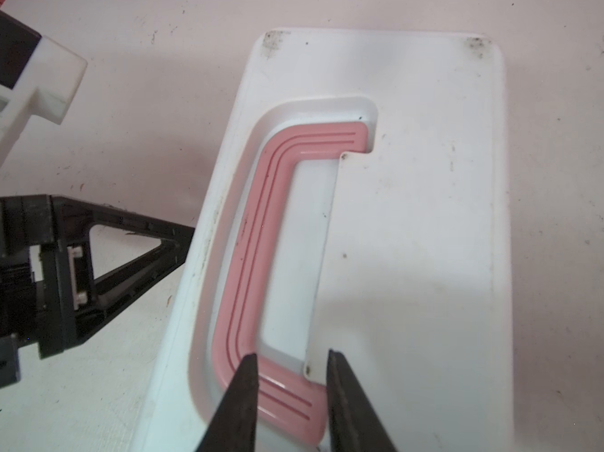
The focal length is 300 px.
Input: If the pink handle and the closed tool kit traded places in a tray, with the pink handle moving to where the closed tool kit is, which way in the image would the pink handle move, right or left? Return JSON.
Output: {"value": "right"}
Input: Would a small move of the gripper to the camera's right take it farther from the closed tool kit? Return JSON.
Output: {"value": "no"}
